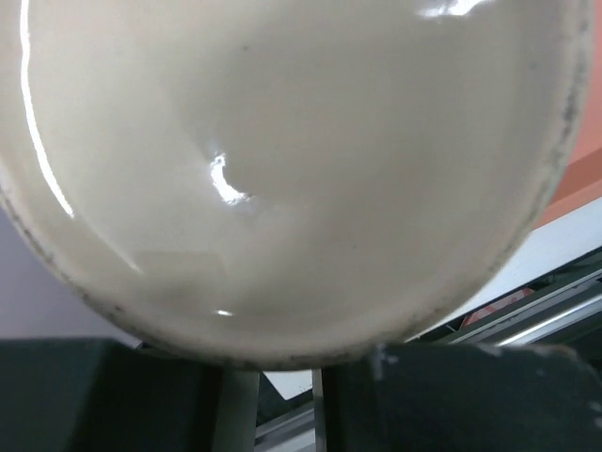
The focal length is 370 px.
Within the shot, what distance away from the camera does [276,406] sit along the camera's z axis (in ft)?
0.849

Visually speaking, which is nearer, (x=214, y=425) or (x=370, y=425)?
(x=370, y=425)

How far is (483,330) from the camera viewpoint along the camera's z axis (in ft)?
0.734

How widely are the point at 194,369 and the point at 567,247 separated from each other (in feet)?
0.731

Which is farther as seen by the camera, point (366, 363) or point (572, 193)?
point (572, 193)

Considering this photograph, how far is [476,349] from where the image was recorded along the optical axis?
0.033 metres

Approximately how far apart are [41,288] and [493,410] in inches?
8.81

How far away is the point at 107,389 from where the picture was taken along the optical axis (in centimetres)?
3.1

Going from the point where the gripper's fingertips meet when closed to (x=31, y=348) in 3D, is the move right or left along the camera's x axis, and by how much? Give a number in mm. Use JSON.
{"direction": "left", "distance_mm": 20}

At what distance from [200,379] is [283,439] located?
244 millimetres

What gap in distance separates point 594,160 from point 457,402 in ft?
0.612

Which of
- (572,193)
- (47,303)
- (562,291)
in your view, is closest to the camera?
(572,193)

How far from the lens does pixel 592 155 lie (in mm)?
168

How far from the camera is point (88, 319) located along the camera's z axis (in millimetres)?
208

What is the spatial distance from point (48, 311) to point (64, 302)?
1.1cm

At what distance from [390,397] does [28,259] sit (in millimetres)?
224

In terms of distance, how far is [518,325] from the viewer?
0.218m

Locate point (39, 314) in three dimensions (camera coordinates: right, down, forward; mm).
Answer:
(-132, 43, 185)

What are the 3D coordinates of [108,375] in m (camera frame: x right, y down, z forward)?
(-0.017, 0.013, 0.032)

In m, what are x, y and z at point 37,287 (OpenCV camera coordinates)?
(-0.137, 0.030, 0.191)

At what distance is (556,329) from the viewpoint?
214 mm

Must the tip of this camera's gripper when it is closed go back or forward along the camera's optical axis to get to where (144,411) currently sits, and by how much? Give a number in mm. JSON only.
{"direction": "back", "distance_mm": 114}

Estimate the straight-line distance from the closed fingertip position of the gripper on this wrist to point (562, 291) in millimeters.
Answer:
171

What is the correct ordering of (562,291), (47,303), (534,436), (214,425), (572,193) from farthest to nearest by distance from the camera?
(562,291) → (47,303) → (572,193) → (214,425) → (534,436)

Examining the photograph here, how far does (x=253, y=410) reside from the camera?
0.270 feet

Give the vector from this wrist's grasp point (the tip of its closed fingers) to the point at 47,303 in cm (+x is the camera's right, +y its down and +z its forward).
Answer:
(-12.7, 2.1, 4.3)
